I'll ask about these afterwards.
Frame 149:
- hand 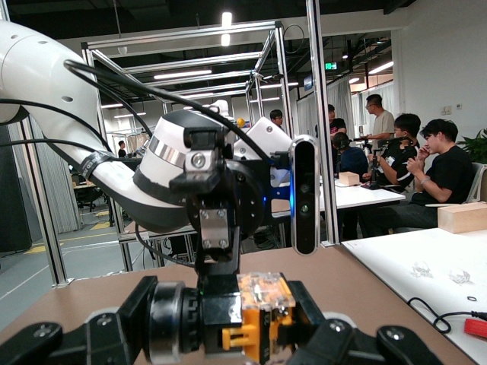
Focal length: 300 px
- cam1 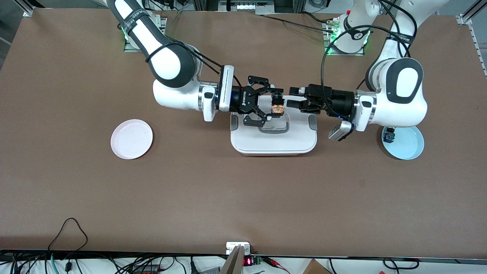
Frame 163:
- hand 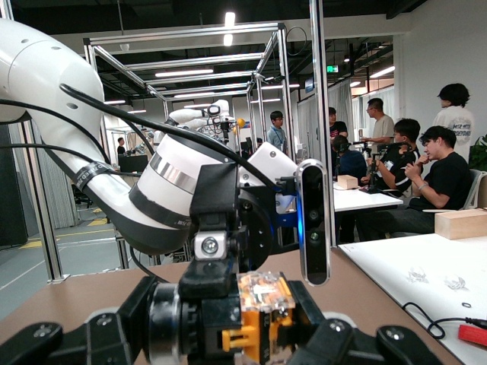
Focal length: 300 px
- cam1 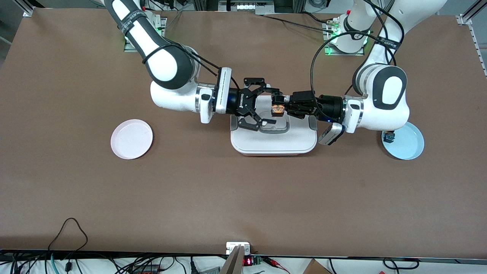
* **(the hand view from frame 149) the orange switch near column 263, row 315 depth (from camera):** 12.5 cm
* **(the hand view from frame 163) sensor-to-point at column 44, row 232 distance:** 116.0 cm
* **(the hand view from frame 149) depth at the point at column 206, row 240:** 23.4 cm
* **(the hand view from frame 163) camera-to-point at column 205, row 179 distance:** 19.1 cm
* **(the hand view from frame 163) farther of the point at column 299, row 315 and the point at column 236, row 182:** the point at column 236, row 182
